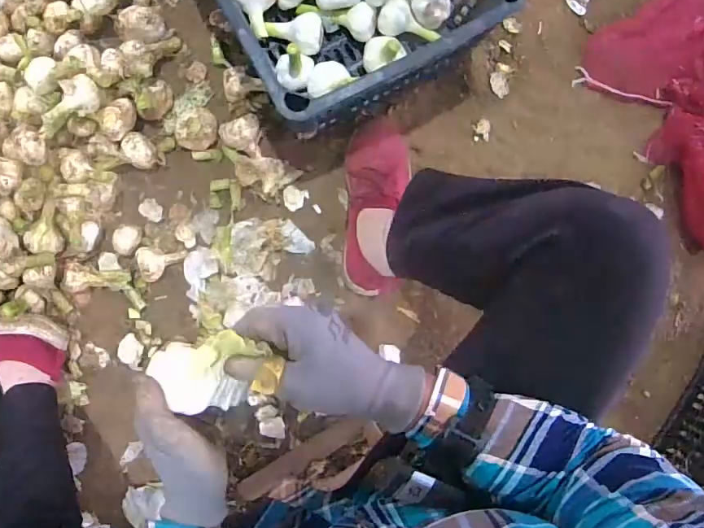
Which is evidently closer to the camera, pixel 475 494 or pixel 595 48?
pixel 475 494

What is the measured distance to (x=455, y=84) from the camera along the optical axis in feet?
2.287

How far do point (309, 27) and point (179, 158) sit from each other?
26.0 cm

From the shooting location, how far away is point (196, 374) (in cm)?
35.2

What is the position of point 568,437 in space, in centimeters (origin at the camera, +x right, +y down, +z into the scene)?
(17.4, 13.5, 34.7)

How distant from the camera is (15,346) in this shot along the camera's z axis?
606 millimetres

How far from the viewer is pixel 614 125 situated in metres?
0.749

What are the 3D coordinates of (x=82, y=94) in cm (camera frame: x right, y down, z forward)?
(-33.2, -21.0, 53.4)

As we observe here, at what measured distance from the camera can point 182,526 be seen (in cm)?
34.5

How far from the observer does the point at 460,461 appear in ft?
1.164

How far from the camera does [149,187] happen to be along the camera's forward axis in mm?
667

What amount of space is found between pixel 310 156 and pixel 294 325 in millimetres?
399

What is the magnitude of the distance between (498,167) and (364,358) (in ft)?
1.571

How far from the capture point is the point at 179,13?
2.074 ft

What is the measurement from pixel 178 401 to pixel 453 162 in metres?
0.514

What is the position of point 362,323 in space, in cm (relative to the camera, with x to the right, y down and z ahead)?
(1.7, 8.5, 72.6)

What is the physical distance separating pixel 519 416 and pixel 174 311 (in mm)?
527

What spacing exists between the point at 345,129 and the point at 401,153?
8.7cm

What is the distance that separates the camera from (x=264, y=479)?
2.311 ft
